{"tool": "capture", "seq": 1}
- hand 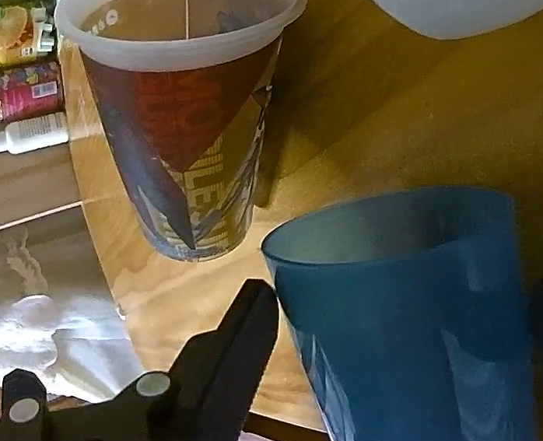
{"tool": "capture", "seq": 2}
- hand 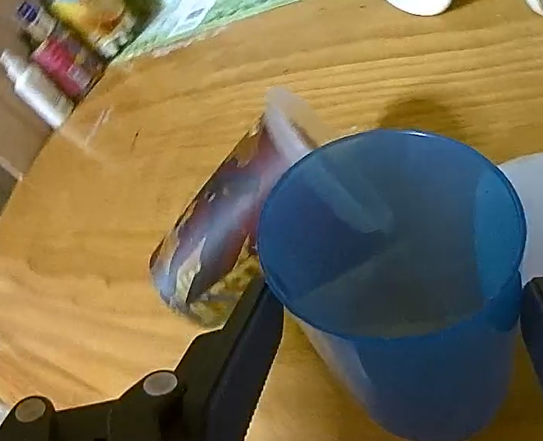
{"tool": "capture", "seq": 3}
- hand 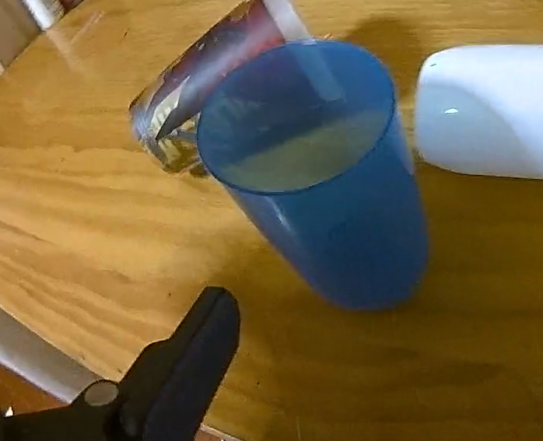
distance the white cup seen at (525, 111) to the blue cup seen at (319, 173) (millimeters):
100
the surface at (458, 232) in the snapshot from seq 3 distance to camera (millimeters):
205
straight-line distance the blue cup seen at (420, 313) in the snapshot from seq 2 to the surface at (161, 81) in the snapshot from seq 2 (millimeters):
468
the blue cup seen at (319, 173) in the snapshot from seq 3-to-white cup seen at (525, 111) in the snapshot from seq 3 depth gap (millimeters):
39
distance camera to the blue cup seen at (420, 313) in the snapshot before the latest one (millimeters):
95
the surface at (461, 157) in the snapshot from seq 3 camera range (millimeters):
195
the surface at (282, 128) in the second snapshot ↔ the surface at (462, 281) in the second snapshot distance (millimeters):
120
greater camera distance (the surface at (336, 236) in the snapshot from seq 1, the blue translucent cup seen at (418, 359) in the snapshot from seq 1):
surface at (336, 236) in the snapshot from seq 1
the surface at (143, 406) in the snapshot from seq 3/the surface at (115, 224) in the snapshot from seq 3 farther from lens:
surface at (115, 224) in the snapshot from seq 3
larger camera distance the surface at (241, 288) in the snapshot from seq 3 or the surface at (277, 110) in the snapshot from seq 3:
surface at (241, 288) in the snapshot from seq 3
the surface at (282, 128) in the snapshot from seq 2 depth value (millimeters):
197
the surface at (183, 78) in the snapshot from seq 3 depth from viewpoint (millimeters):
248
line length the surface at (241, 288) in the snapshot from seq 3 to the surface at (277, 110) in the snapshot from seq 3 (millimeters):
108
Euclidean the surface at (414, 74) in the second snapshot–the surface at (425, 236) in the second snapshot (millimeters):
215
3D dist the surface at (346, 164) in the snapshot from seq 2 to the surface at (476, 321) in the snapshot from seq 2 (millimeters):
58
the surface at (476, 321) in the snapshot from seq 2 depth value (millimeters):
90
